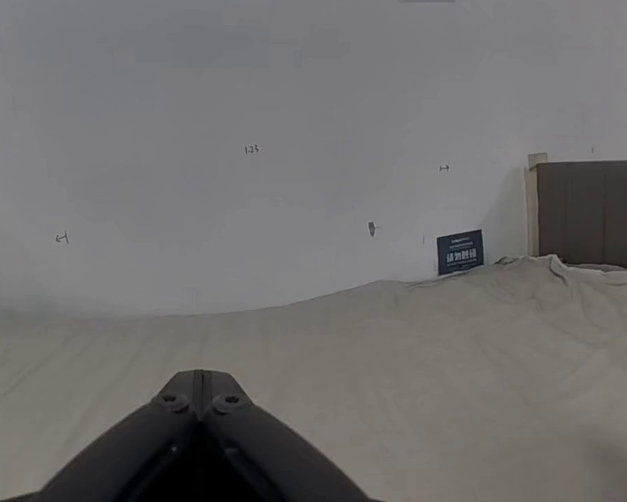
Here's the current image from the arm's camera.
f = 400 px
**depth from camera for the point at 433,255
Measure in inches. Number only.**
50.5

**What's the distance to the point at 352,135 from the camera position (inches)? Number only.**
46.2

**Report the depth value at the point at 220,256. Measure in inches. Number only.**
45.9

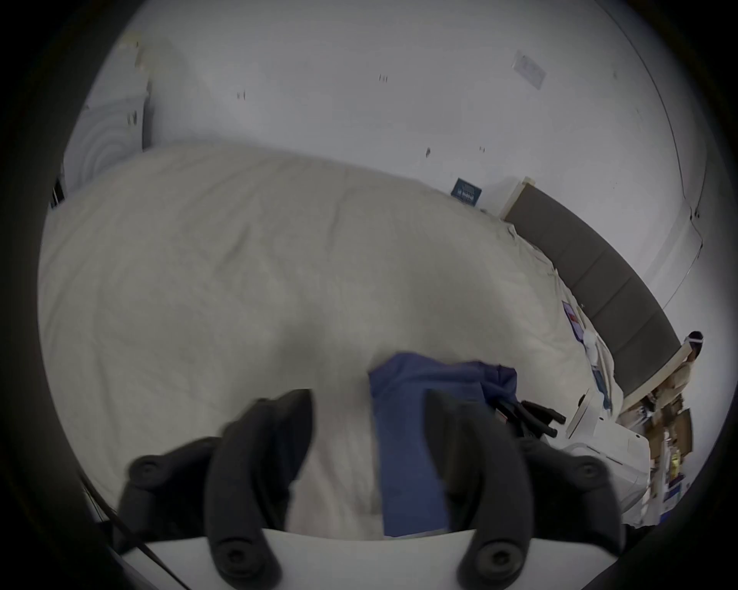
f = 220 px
**depth from camera for the point at 449,179
Measure in inches. Number only.**
40.3

**What's the distance to the point at 426,148 from the camera position (inches)? Number only.**
35.8

**Report the depth value at the point at 529,204. Measure in inches. Number only.**
35.2

